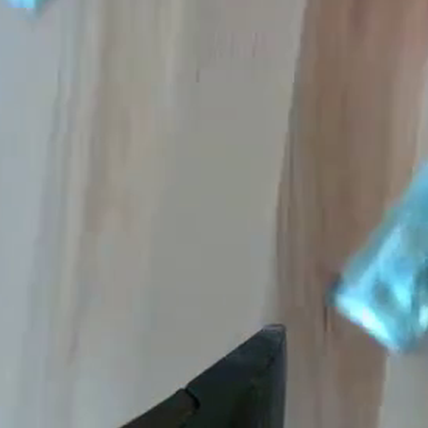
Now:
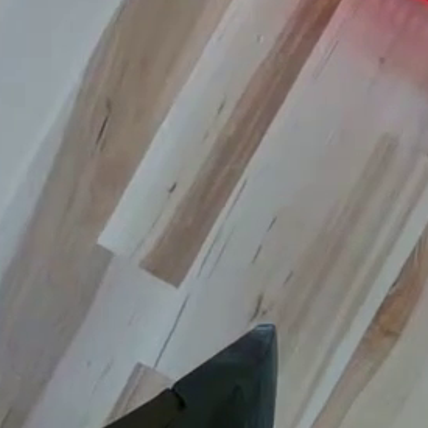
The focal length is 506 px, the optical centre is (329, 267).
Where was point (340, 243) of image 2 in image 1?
out of view
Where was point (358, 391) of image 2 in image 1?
out of view
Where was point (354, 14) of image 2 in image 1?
out of view
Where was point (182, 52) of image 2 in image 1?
[387, 168]
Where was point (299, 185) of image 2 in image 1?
out of view
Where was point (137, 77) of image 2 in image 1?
[343, 224]
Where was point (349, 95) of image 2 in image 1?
out of view
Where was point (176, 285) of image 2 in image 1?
out of view
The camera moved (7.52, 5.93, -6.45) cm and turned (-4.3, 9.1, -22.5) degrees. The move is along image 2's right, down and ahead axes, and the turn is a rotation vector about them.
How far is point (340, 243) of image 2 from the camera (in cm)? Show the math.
In image 1: out of view, so can't triangulate
Depth ≈ 24.0 cm
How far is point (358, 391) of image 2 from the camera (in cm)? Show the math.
In image 1: out of view, so can't triangulate
Depth ≈ 24.4 cm
